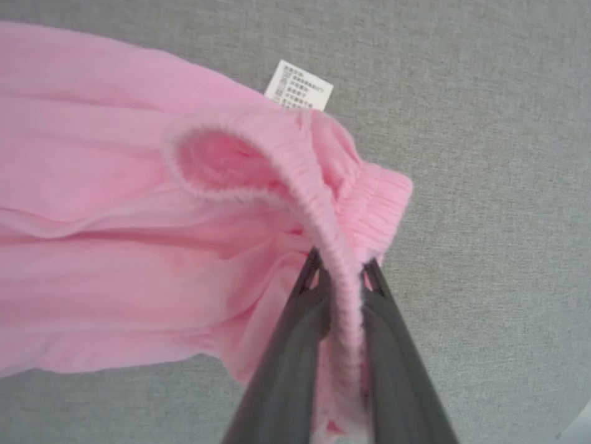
* **point 432,363 camera depth (mm):** 177
* **3D distance between point 432,363 and the small white label seen at 299,86 (mm):** 170
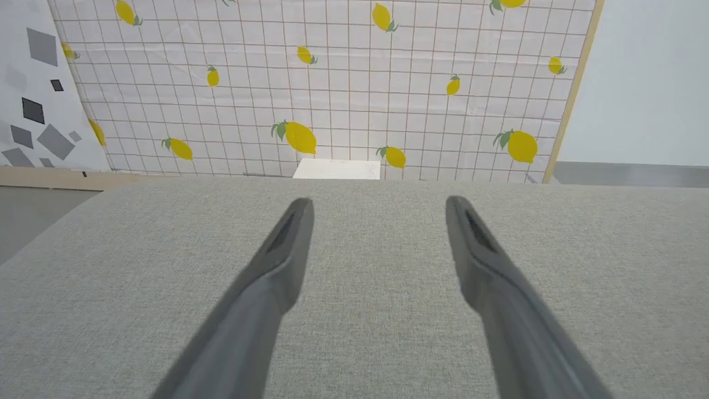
* **the backdrop panel seen at 355,64 camera depth (mm):** 791
* **3D distance between point 244,59 and the backdrop panel seen at 355,64 (mm):** 264
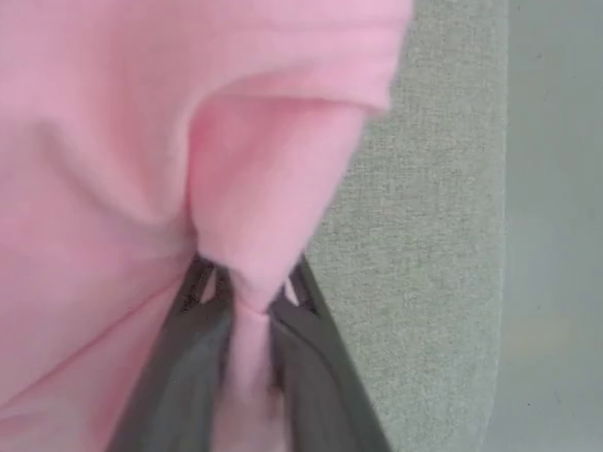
* **point 423,300 camera depth (mm):** 203
* **3D distance between point 427,117 and point 434,109 (mm):** 5
